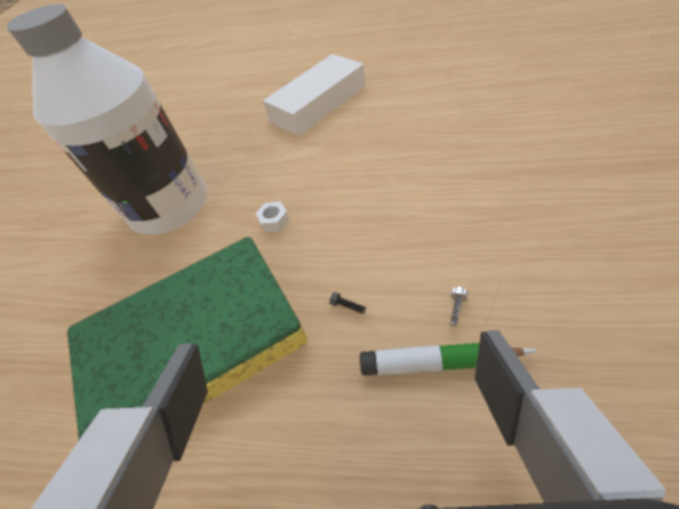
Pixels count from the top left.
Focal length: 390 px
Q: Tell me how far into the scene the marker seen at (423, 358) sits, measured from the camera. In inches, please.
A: 7.5 in.
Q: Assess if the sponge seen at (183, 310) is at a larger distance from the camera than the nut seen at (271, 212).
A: No.
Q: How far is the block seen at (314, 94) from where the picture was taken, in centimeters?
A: 33.0 cm.
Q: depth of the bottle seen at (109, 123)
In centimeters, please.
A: 21.8 cm.
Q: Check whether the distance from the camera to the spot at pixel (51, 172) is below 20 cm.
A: No.
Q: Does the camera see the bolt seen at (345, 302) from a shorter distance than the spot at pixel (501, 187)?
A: Yes.
